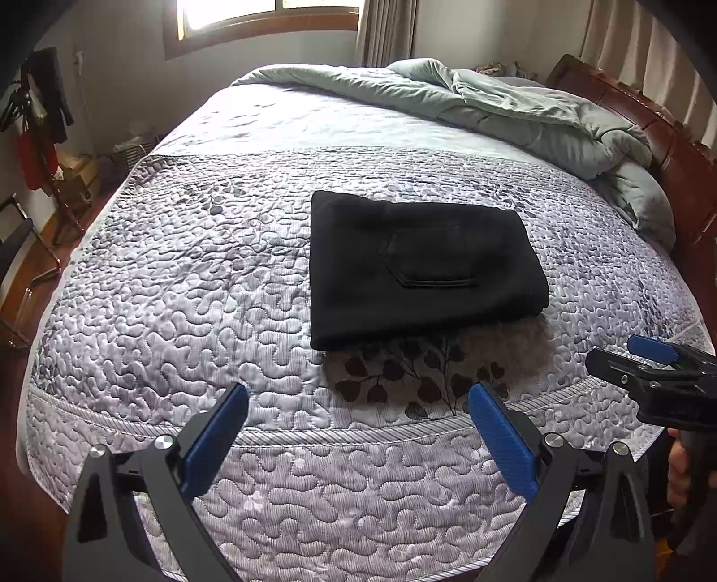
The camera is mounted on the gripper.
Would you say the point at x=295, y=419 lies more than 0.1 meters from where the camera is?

yes

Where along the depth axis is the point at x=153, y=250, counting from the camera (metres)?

0.342

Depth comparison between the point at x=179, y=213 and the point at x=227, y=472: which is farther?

point at x=179, y=213

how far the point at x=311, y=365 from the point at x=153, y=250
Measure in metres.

0.324

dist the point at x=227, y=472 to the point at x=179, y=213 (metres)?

0.422

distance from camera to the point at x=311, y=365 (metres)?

0.266

